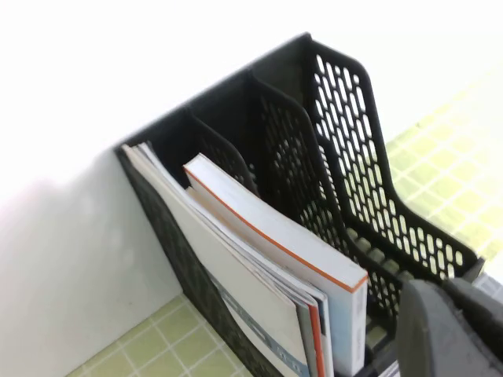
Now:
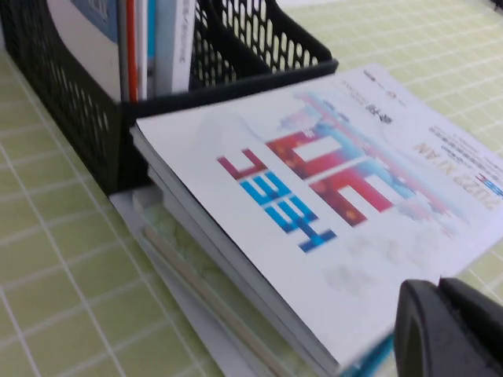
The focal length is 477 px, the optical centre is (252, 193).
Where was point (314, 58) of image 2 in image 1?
[458, 253]
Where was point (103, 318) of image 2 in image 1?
out of view
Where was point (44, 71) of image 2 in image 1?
[229, 334]
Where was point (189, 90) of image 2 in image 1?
[365, 366]
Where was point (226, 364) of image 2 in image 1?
out of view
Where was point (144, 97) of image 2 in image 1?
out of view
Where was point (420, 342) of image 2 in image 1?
on the gripper
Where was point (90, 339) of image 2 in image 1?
out of view
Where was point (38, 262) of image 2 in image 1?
out of view
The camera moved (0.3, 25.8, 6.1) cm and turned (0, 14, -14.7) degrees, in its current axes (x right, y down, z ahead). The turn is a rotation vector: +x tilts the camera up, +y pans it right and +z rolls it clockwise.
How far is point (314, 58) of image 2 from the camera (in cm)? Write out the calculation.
Match in image 1: (458, 253)
Lens distortion: small
Corrected for the turn = (458, 253) rotated by (0, -14, 14.7) degrees = (312, 282)
Parallax in y = 282 - 58 = 224 px
Pixels from centre = 282 - 193 = 89 px
Depth = (focal length * move down - pixels from centre * move ahead) / parallax = (477 * 25.8 - 89 * 6.1) / 224 = (12306.6 - 542.9) / 224 = 11763.7 / 224 = 52.5 cm
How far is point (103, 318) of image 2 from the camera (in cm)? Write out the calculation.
Match in image 1: out of view, so can't triangulate
Depth by eye: about 36.6 cm
